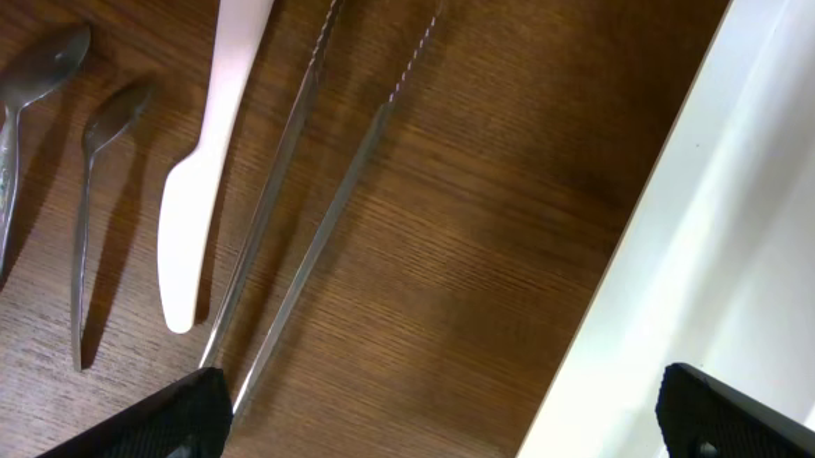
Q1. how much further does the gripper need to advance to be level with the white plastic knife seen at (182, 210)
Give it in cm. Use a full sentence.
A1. Looking down the gripper's axis, the fingertips are behind the white plastic knife seen at (182, 210) by 10.8 cm.

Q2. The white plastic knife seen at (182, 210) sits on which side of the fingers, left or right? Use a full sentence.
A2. To bring the tool in line with the white plastic knife seen at (182, 210), nudge it left.

